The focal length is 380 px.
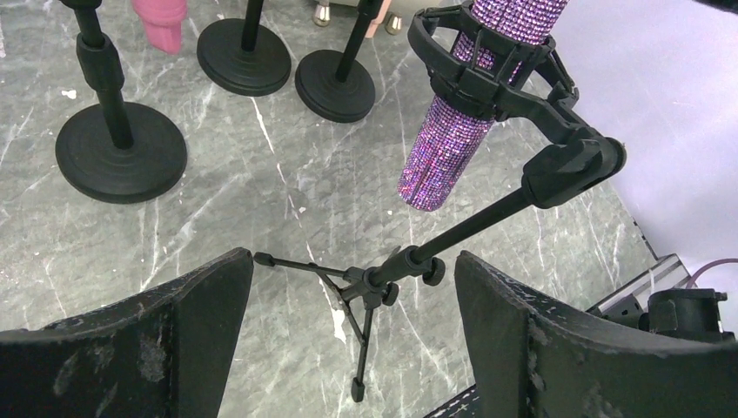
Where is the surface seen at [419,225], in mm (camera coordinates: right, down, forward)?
(66, 19, 484)

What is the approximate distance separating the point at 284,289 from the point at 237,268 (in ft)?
0.870

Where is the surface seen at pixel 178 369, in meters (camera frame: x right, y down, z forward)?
(-0.047, 0.039, 0.092)

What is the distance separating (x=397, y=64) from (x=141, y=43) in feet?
1.139

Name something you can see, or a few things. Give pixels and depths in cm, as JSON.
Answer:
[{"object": "tripod", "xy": [383, 282], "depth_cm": 31.5}]

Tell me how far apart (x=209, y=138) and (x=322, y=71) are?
0.566 ft

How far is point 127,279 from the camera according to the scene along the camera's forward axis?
33.3 centimetres

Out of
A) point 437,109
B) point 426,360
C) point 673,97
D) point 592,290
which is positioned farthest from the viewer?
point 673,97

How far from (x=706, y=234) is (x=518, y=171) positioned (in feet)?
1.182

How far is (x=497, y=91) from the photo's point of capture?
169 mm

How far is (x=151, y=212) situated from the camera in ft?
1.190

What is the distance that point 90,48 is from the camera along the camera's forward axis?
24.9cm

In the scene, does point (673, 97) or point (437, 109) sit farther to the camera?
point (673, 97)

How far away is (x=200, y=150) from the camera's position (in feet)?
1.333

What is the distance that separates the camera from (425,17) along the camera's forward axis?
0.186 meters

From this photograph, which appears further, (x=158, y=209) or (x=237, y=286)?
(x=158, y=209)

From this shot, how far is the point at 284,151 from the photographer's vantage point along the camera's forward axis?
44.7 centimetres

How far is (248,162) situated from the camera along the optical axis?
0.423 meters
